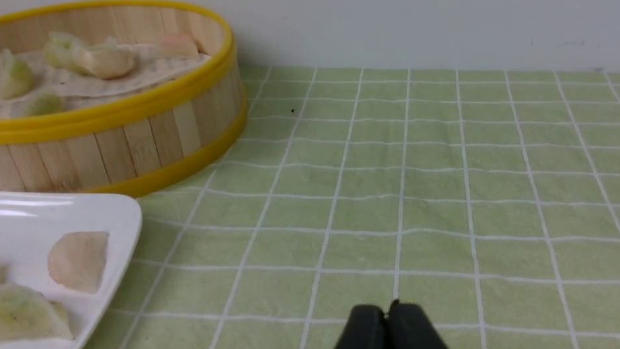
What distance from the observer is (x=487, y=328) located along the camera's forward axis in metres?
0.314

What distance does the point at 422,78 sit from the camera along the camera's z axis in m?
0.577

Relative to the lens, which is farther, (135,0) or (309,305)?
(135,0)

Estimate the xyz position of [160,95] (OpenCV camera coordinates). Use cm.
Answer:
(-9.8, -5.2, 40.4)

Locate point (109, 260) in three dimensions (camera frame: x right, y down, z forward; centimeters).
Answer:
(-11.5, 5.0, 35.4)

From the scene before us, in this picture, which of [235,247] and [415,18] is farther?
[415,18]

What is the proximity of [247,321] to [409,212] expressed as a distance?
0.137m

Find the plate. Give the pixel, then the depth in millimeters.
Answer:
[109,216], 380 millimeters

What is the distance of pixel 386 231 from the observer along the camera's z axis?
386 mm

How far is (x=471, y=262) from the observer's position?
35.7 cm

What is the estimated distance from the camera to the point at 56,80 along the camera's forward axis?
1.637 ft

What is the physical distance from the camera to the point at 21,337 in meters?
0.318

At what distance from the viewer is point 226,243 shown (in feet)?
1.252

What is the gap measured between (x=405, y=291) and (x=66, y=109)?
0.287 m

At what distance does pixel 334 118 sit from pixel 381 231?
158 millimetres

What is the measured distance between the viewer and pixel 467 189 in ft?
1.383

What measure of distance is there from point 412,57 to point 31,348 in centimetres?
42.5

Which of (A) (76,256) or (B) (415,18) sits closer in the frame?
(A) (76,256)
